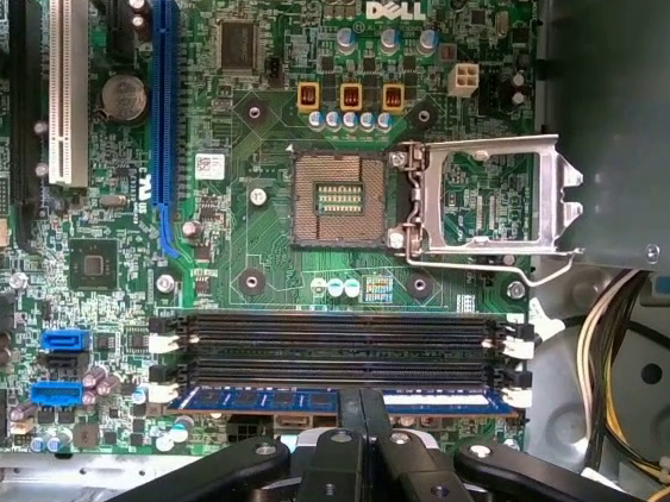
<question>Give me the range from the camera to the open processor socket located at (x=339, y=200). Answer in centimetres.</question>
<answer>20.9</answer>
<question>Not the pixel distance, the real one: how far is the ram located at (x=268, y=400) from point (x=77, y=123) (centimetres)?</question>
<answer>14.3</answer>
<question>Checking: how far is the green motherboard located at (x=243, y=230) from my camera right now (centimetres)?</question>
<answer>21.0</answer>
